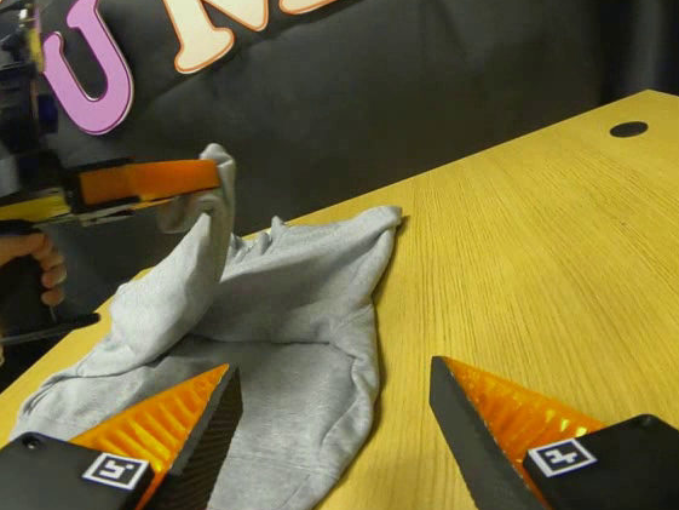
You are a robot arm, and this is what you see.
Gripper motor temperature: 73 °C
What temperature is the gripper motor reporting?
The gripper motor is reporting 73 °C.

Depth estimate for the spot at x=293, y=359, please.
It's about 30.4 cm away.

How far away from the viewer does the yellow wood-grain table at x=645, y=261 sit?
Looks like 21.2 cm.

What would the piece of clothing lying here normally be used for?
It is normally worn on the body to keep someone warm.

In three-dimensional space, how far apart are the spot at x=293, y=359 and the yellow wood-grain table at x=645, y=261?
Estimated: 28.0 cm.

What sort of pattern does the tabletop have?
It has a streaky wood-grain pattern.

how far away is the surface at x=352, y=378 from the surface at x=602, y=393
Approximately 15.5 cm.

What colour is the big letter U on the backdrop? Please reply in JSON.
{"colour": "purple"}

